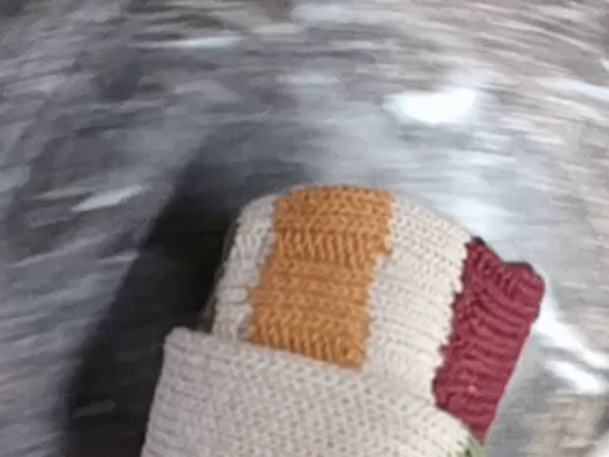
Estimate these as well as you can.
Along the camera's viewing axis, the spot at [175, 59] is 4.2 inches out.
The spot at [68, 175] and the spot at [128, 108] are 0.6 inches apart.
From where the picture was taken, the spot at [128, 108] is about 4.1 inches away.
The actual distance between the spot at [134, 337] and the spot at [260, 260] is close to 1.2 inches.
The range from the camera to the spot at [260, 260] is 3.4 inches.
